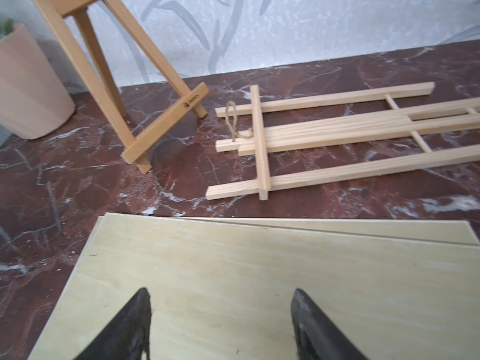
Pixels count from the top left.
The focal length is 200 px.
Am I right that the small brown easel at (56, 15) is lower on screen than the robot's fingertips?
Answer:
no
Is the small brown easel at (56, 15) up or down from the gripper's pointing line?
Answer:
up
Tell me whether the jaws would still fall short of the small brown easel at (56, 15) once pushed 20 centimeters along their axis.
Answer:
yes
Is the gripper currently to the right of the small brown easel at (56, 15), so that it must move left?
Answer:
yes
